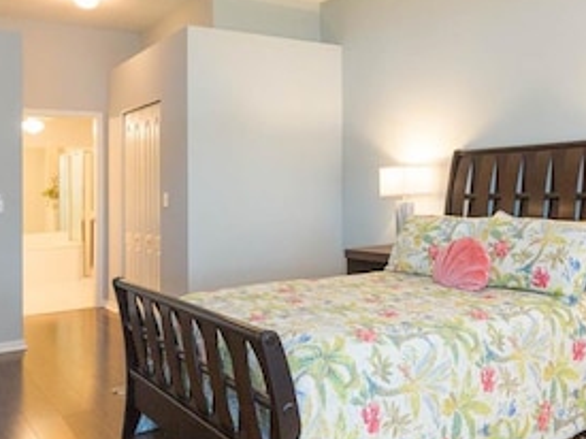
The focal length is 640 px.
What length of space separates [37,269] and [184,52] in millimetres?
4592

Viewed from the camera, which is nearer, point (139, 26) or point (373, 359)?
point (373, 359)

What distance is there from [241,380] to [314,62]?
3.82 m

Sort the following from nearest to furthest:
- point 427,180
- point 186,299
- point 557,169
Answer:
point 186,299, point 557,169, point 427,180

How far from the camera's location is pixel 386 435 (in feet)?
7.21

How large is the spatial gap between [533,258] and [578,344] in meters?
0.46

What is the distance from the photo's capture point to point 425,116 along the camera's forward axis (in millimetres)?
4733

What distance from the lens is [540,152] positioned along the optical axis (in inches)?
147

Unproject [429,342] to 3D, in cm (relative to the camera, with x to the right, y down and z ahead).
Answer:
(51, 44, 234)

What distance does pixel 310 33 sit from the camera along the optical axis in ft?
19.6

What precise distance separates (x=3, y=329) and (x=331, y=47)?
345 cm

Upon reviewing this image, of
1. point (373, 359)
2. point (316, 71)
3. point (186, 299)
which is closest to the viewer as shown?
point (373, 359)

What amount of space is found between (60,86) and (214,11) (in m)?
2.09

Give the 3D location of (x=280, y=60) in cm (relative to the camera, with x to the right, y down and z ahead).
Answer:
(-8, -135, 538)

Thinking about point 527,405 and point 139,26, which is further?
point 139,26

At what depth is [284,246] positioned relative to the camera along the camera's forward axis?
17.8ft

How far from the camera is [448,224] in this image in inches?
144

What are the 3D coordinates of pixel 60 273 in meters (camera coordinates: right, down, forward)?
(-2.81, 0.63, 8.58)

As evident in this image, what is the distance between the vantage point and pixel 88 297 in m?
7.68

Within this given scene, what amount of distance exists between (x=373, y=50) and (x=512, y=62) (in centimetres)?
153

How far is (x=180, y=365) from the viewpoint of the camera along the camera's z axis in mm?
2841

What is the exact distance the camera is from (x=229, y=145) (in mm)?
5134
